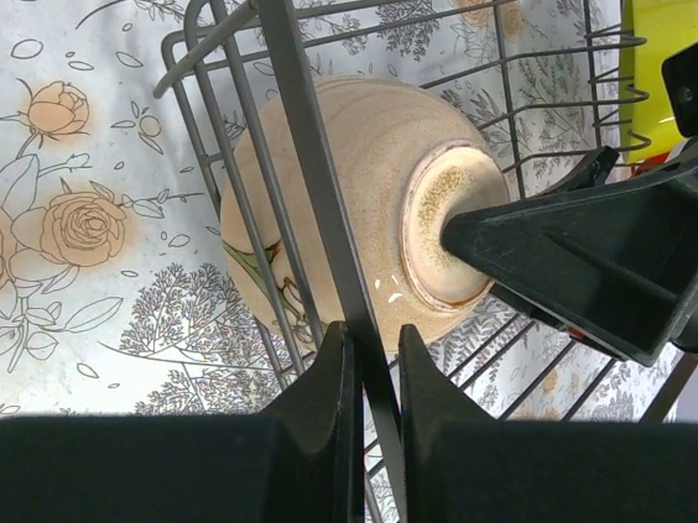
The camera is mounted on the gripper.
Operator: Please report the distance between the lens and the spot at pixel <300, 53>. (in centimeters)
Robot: 10.5 centimeters
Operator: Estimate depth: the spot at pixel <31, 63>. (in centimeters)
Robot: 17.7 centimeters
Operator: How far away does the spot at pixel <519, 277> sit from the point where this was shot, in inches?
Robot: 6.9 inches
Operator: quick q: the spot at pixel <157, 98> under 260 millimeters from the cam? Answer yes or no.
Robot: yes
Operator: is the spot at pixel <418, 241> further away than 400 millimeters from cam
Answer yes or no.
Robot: no
